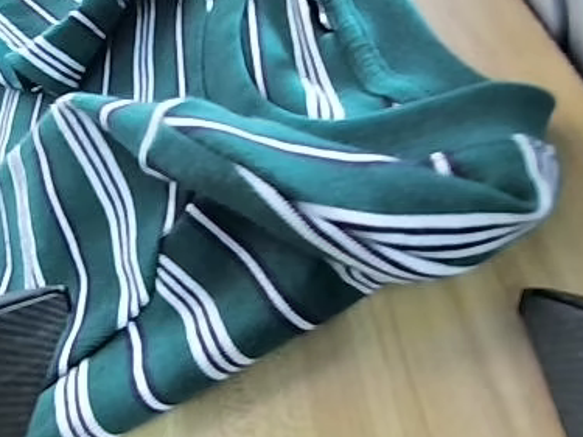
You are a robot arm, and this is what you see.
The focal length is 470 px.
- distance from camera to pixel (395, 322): 107 mm
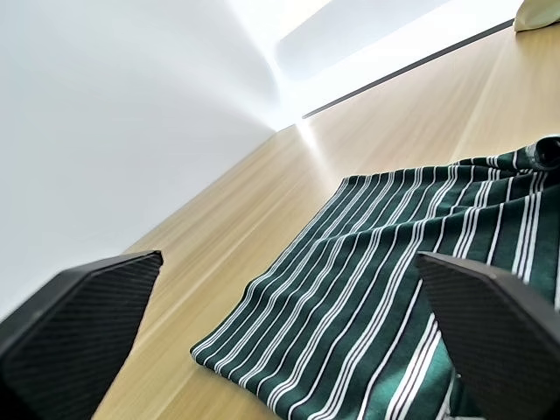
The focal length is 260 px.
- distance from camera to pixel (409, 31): 694 mm
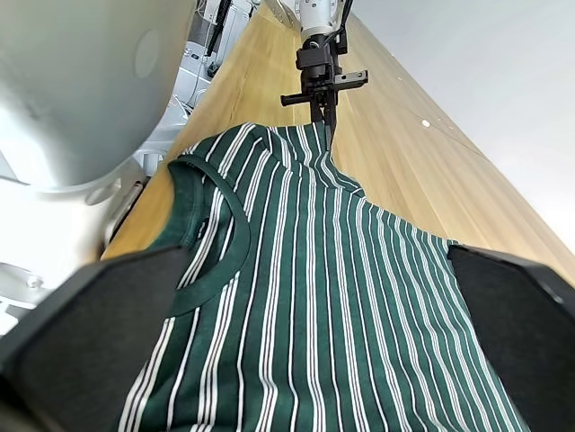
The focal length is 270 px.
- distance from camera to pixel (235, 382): 173 mm
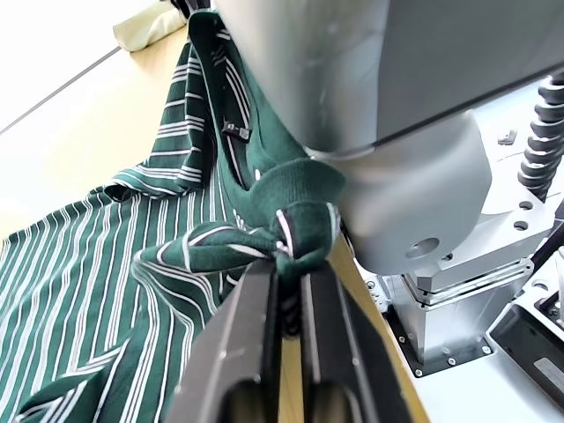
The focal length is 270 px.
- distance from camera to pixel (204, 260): 102 mm
